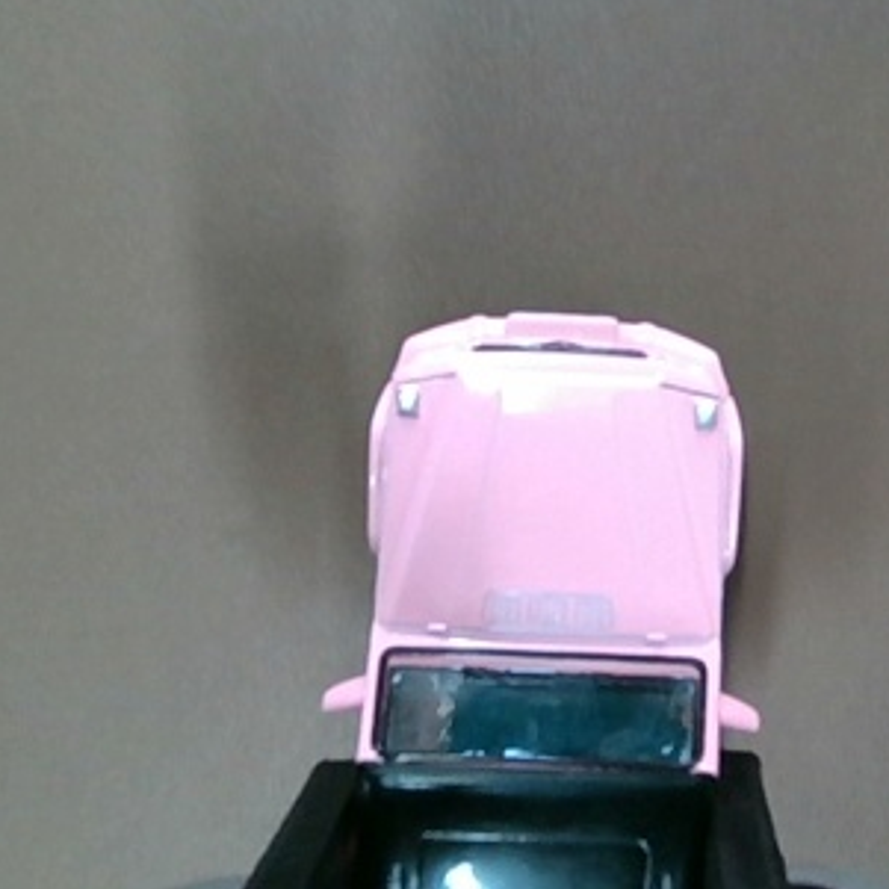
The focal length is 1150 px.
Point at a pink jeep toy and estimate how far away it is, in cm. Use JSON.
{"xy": [556, 453], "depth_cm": 14.7}
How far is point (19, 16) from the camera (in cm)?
17.0
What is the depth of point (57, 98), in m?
0.172
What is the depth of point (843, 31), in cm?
17.2
